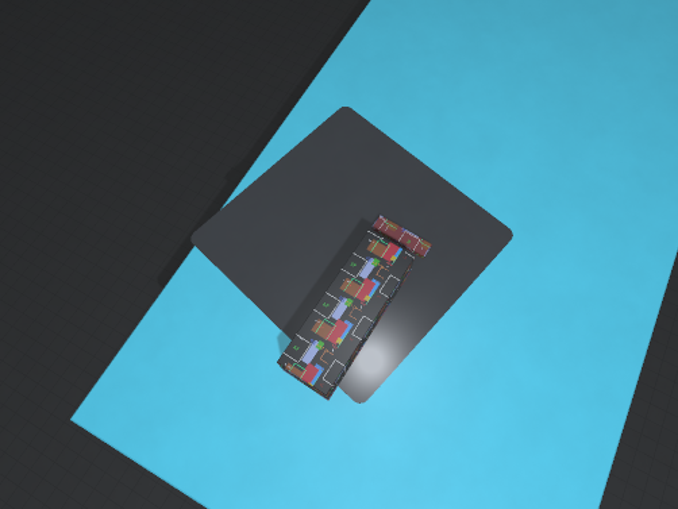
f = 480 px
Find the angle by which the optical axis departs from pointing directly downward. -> 23°
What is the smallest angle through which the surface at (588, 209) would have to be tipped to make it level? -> 0°
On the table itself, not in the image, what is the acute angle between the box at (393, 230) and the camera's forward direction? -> 54°
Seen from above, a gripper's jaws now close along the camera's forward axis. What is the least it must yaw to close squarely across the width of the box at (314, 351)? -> 57°
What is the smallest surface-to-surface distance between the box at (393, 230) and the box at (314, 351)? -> 2.5 cm
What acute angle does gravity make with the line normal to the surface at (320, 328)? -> 0°
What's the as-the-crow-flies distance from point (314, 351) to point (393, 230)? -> 19.4 cm
